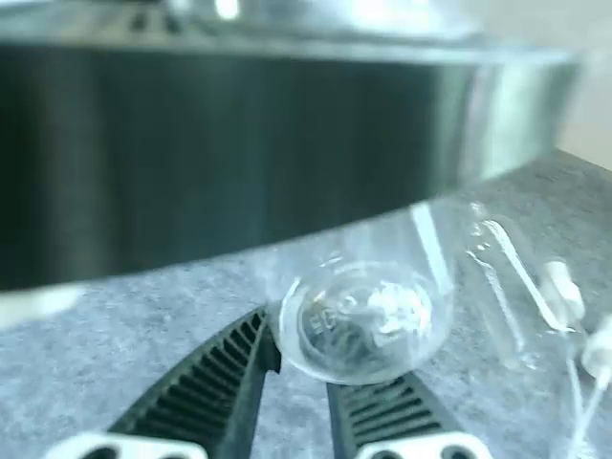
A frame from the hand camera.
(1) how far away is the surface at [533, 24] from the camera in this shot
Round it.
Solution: Roughly 15 in from the viewpoint.
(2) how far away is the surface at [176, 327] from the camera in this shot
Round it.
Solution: Roughly 9 in from the viewpoint.
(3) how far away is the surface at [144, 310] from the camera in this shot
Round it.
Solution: Roughly 9 in from the viewpoint.
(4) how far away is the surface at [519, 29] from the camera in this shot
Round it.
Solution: Roughly 15 in from the viewpoint.
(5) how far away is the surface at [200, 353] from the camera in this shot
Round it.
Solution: Roughly 4 in from the viewpoint.
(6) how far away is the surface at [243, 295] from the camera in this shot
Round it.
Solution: Roughly 10 in from the viewpoint.
